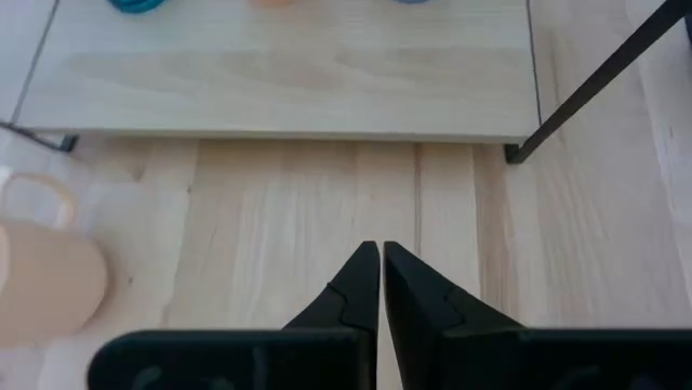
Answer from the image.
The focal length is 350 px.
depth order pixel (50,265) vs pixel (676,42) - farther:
Pixel (676,42)
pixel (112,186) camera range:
31.0 cm
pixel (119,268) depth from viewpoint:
28.9 cm
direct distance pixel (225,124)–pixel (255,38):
7.9 cm
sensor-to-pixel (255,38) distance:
28.7 cm
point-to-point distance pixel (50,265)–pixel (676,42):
51.9 cm
